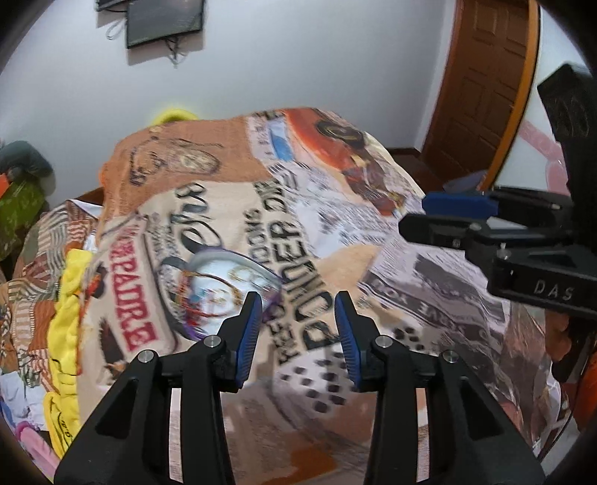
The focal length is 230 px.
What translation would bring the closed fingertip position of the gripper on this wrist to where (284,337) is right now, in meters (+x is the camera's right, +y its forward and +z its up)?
(-0.013, 0.064, -0.053)

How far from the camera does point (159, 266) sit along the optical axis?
0.234m

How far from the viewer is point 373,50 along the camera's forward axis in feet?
3.643

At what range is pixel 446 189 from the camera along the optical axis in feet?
4.822

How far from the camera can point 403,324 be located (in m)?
0.193

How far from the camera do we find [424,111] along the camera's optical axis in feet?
5.500

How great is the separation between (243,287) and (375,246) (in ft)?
0.563

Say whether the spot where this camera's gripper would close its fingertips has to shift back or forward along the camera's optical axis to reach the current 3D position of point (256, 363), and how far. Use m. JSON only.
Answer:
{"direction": "forward", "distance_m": 0.052}

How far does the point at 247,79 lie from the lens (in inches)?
40.64

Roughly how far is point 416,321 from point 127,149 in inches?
25.01

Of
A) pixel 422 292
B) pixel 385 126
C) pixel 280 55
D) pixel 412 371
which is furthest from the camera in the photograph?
pixel 385 126

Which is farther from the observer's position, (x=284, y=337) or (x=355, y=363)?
(x=284, y=337)

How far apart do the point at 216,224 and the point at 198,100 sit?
1.137 m

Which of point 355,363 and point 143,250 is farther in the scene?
point 143,250

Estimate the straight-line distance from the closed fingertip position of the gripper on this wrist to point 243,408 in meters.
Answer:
0.112

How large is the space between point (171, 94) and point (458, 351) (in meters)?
1.432

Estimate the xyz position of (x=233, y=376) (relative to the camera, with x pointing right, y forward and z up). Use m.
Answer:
(-0.022, 0.065, -0.045)

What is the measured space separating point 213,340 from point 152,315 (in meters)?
0.167

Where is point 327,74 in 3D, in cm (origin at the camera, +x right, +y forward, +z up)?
(17.8, 117.8, 106.2)

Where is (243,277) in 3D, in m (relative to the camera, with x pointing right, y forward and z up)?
(-0.057, 0.229, -0.037)

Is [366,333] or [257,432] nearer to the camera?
[366,333]

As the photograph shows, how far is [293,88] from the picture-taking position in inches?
46.53

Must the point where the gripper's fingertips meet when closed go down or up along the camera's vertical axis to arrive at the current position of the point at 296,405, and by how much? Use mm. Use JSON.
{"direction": "down", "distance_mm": 84}

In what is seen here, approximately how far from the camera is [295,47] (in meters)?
0.975

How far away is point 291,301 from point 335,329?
62mm

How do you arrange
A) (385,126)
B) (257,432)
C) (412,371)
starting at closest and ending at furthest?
(412,371) → (257,432) → (385,126)

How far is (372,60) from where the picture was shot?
117.4 cm
